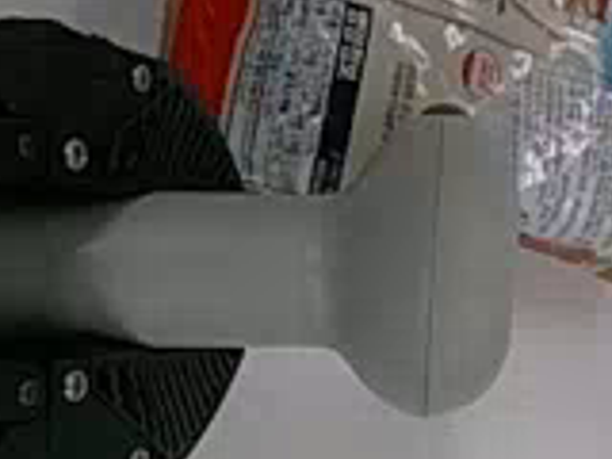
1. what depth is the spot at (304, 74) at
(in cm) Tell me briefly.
Somewhere near 24.8 centimeters.
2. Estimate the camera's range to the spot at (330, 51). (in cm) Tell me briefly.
I'd estimate 24.8 centimeters.
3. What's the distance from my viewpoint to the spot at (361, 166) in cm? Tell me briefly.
Around 25.1 centimeters.
